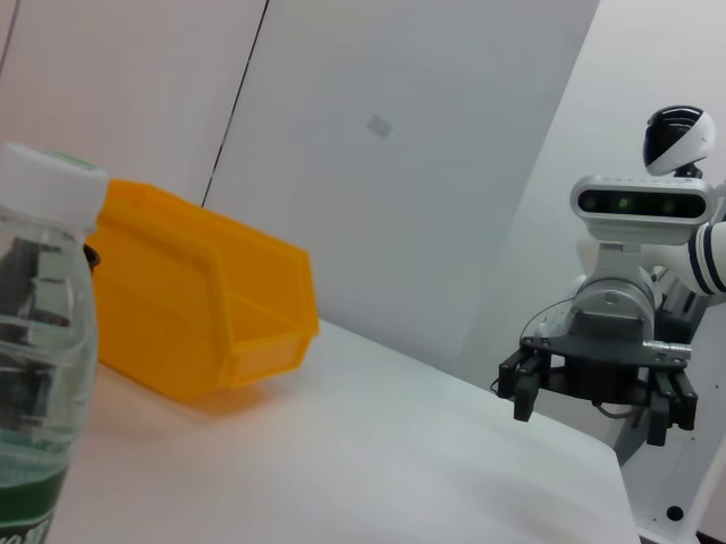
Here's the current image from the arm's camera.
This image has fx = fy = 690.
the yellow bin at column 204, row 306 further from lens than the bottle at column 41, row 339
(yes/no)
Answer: yes
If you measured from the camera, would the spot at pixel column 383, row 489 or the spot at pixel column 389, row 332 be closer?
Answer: the spot at pixel column 383, row 489
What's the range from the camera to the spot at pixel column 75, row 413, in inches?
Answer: 8.5 inches
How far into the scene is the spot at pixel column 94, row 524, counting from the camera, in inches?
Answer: 13.6 inches
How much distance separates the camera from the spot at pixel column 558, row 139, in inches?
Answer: 91.1 inches
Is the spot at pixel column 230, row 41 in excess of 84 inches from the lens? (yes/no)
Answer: no
